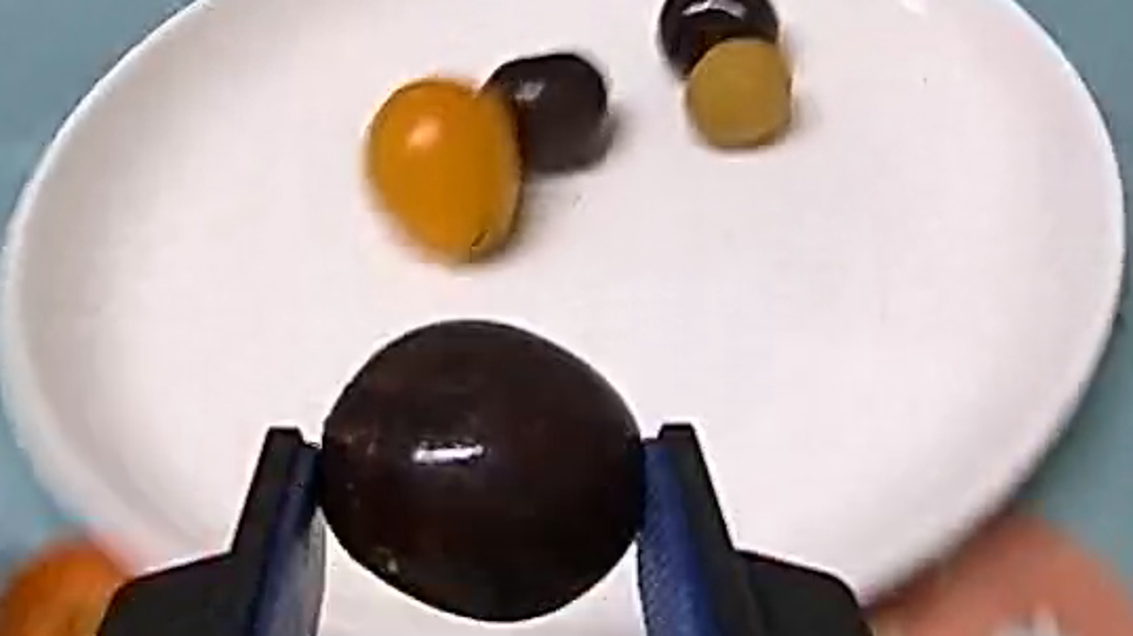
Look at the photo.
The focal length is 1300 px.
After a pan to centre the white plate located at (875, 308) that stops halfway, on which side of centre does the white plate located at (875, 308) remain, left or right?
right

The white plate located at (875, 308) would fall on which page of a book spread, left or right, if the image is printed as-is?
right

